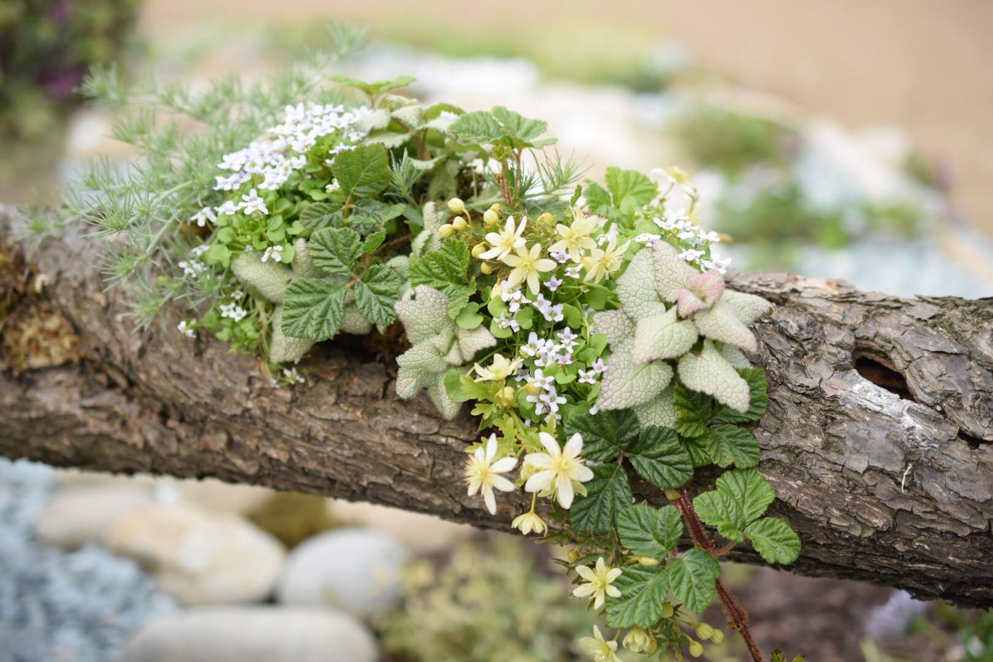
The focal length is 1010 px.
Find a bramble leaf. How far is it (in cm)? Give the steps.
Pixel: (601, 499)
Edge pixels: (581, 530), (623, 467)
Size in the image = √((623 − 581)² + (530 − 467)²) = 76 px
Real size ≈ 3.1 cm
Distance from the camera = focal length × real size / size in the image = 1010 × 3.1 / 76 = 41.2 cm
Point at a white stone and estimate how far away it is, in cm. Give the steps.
Pixel: (201, 554)
Edge pixels: (110, 530), (278, 574)
Size in the image = √((278 − 110)² + (574 − 530)²) = 174 px
Real size ≈ 16.5 cm
Distance from the camera = focal length × real size / size in the image = 1010 × 16.5 / 174 = 95.8 cm
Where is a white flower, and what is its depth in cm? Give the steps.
Pixel: (488, 474)
Edge pixels: (490, 435), (491, 514)
Size in the image = √((491 − 490)² + (514 − 435)²) = 79 px
Real size ≈ 3.2 cm
Distance from the camera = focal length × real size / size in the image = 1010 × 3.2 / 79 = 40.9 cm
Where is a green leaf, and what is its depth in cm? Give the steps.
Pixel: (447, 274)
Edge pixels: (435, 251), (463, 307)
Size in the image = √((463 − 435)² + (307 − 251)²) = 63 px
Real size ≈ 2.7 cm
Distance from the camera = focal length × real size / size in the image = 1010 × 2.7 / 63 = 43.3 cm
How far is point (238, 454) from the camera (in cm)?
52.1
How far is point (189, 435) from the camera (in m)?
0.532
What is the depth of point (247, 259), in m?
0.462
